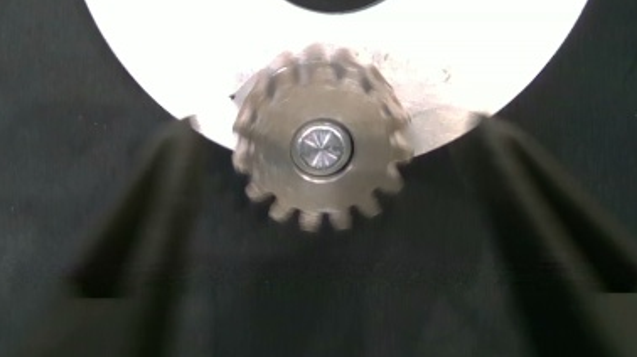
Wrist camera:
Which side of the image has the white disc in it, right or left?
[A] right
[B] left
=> A
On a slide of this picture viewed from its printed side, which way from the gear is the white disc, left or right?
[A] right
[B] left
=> A
